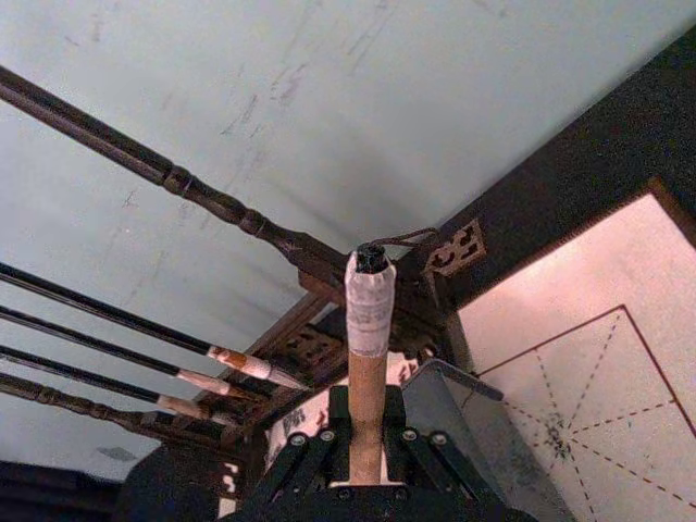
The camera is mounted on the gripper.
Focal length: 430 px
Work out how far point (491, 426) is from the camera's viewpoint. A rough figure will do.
20 centimeters
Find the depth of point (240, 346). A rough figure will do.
51 centimeters
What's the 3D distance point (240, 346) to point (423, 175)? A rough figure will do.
31 centimeters
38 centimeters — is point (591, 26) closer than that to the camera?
yes
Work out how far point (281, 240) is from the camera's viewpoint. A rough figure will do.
22 centimeters
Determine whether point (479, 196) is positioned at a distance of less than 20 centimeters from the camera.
no
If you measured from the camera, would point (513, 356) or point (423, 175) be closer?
point (513, 356)
